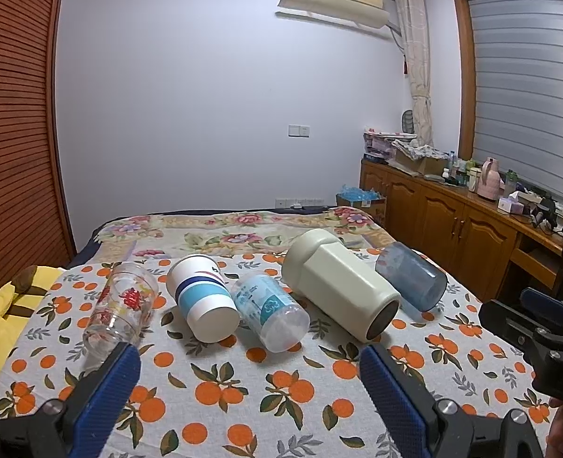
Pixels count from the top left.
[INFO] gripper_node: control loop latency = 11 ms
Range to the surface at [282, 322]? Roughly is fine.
266 mm
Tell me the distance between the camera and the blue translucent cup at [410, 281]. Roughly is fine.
365 mm
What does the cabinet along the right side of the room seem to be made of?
It seems to be made of brown wood.
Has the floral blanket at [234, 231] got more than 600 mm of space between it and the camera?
yes
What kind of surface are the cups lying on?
They are on a white cloth printed with orange fruit and leaves.
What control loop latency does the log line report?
11 ms
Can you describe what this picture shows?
Five cup-like containers lie on their sides on a fruit-patterned cloth in a room, with dark gripper fingers in the foreground.
